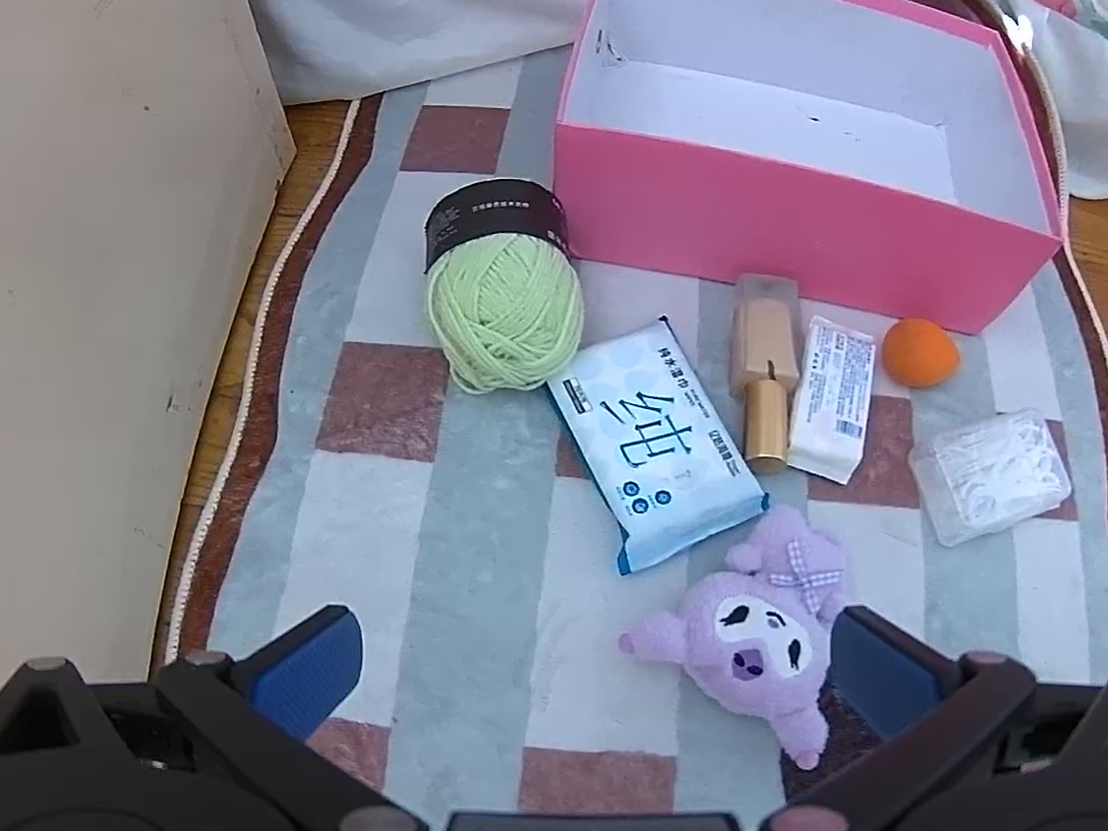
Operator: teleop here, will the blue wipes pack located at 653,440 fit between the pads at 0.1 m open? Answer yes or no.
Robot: Yes.
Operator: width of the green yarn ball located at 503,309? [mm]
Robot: 75
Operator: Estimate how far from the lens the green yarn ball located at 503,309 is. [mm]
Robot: 335
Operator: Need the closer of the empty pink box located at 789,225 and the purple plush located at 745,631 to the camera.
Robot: purple plush
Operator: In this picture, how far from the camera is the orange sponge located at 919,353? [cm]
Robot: 38.5
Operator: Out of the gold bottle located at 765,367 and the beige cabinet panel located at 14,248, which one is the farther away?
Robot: gold bottle
